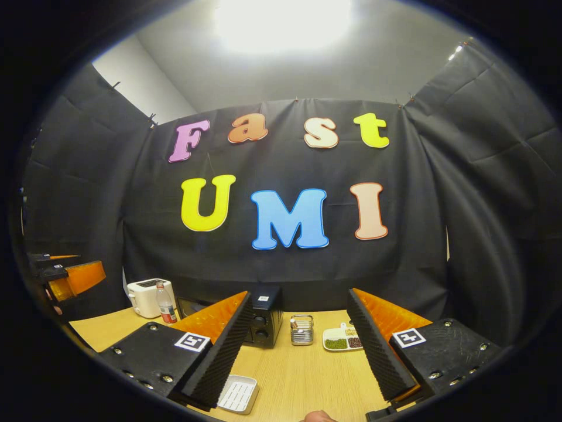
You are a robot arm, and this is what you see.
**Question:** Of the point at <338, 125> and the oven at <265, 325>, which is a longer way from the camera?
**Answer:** point at <338, 125>

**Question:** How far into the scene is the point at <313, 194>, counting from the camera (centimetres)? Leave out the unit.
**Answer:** 80.9

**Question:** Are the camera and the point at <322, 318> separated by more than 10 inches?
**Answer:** yes

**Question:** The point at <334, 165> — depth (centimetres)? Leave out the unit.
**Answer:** 82.1

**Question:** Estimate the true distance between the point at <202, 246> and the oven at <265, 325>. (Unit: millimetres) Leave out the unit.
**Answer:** 544

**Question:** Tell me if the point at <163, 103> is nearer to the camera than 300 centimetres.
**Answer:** yes

